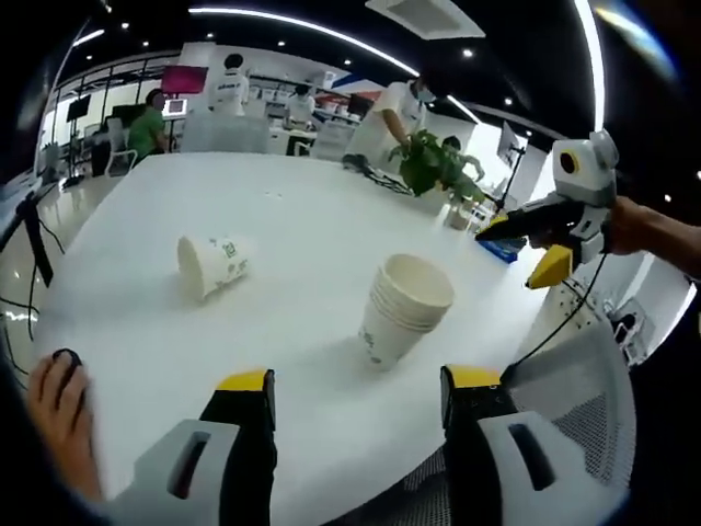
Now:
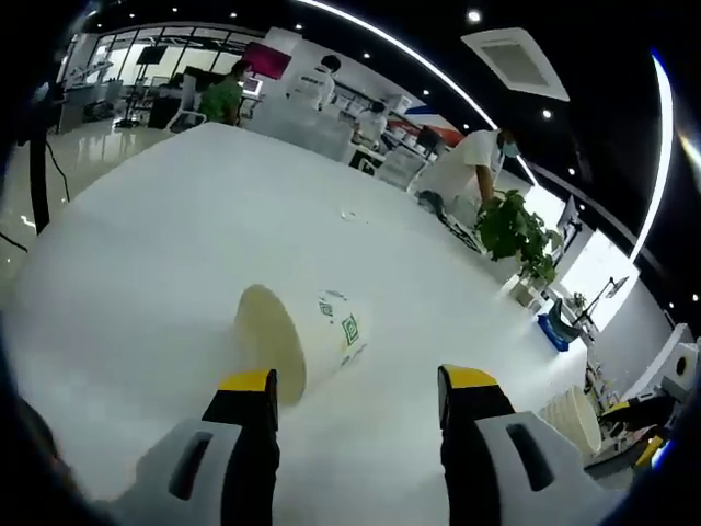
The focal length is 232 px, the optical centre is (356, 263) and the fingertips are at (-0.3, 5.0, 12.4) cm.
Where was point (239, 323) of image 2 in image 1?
[181, 267]
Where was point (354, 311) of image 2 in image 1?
[240, 243]
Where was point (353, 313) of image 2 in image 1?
[233, 242]
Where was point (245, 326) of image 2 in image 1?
[185, 267]
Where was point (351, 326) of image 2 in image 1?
[229, 247]
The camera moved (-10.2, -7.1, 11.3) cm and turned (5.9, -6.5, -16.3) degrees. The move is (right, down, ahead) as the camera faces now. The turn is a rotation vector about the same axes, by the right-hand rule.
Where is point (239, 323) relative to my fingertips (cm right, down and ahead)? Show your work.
Same point in image 1: (181, 267)
Lens distortion: too large to triangulate
Depth ≈ 15.4 cm
Right of the camera ≈ -8.8 cm
Down from the camera ≈ 4.5 cm
From the fingertips = (right, down, depth) − fingertips = (-8.8, 4.5, 15.4) − (-0.3, 5.0, 12.4) = (-8.5, -0.5, 3.0) cm
Between the fingers? no
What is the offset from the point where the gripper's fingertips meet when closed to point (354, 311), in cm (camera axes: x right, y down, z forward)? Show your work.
Same point in image 1: (240, 243)
Lens distortion: too large to triangulate
Depth ≈ 16.3 cm
Right of the camera = (x − centre x) × depth / focal length = (354 − 356) × 16.3 / 232 = -0.1 cm
Down from the camera = (y − centre y) × depth / focal length = (311 − 263) × 16.3 / 232 = 3.4 cm
From the fingertips = (right, down, depth) − fingertips = (-0.1, 3.4, 16.3) − (-0.3, 5.0, 12.4) = (0.2, -1.6, 3.9) cm
Between the fingers? no
